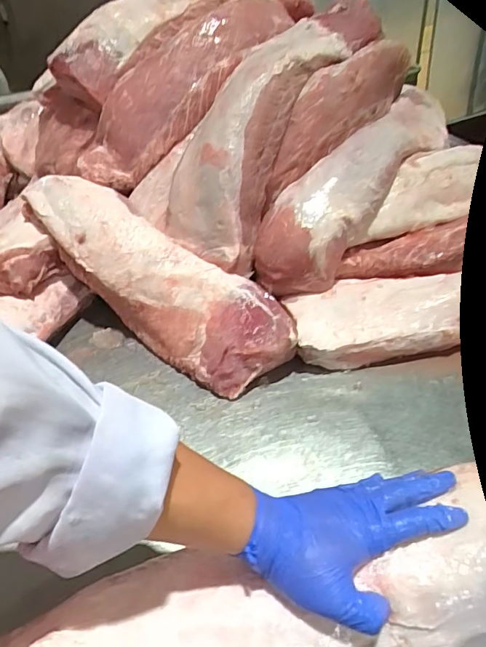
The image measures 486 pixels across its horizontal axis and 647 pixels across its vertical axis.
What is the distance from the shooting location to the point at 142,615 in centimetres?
33.7

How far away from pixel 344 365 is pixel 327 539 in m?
0.28

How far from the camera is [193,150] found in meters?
0.66

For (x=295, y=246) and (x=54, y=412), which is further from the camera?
(x=295, y=246)

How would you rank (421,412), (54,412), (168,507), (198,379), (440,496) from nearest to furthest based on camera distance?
1. (54,412)
2. (168,507)
3. (440,496)
4. (421,412)
5. (198,379)

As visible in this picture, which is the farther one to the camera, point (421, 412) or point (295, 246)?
point (295, 246)

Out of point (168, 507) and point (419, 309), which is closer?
point (168, 507)

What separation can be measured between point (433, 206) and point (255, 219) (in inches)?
10.24

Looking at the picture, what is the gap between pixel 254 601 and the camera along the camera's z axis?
342 mm

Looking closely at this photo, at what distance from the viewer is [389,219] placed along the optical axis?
0.67 m

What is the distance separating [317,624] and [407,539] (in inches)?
3.55

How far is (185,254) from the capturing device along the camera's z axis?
652 mm

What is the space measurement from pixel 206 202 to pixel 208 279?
10.4 centimetres

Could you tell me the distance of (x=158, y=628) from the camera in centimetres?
32.8

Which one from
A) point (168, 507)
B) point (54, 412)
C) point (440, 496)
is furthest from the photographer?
point (440, 496)

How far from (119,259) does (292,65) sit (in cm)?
35.4

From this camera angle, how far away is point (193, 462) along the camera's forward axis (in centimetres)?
32.8

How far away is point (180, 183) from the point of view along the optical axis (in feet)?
2.17

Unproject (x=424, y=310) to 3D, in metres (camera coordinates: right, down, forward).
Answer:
(0.230, -0.016, 0.602)

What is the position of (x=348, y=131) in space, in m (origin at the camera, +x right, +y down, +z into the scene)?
(0.150, -0.273, 0.675)

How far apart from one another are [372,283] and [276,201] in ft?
0.56

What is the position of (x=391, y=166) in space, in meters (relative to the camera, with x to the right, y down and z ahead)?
(0.207, -0.218, 0.661)

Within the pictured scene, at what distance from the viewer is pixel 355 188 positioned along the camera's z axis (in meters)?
0.63
